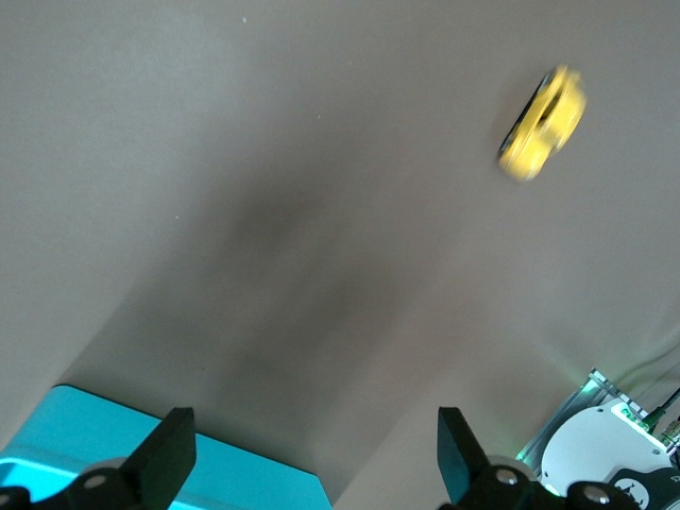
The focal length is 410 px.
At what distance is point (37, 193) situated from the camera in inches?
12.21

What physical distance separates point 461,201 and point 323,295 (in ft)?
0.568

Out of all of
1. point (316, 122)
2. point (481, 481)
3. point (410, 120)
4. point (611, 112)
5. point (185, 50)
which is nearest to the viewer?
point (481, 481)

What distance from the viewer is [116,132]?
314mm

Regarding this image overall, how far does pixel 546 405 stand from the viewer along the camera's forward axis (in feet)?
1.886

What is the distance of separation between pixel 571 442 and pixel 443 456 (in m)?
0.544

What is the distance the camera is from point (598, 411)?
1.921 feet

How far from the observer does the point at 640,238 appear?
529 millimetres

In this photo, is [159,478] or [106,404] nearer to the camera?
[159,478]

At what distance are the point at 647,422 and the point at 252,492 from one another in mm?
586

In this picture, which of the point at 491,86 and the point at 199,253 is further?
the point at 491,86

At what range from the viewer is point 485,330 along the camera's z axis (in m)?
0.495

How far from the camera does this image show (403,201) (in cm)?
40.7

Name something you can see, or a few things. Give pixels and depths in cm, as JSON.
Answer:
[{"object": "bin", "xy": [234, 474], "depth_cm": 39.5}]

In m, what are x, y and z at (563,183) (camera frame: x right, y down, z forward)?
(0.249, -0.086, 0.462)

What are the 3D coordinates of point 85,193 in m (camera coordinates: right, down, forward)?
(-0.202, -0.052, 0.320)

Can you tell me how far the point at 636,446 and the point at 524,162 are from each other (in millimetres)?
415

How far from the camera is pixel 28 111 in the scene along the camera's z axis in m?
0.293
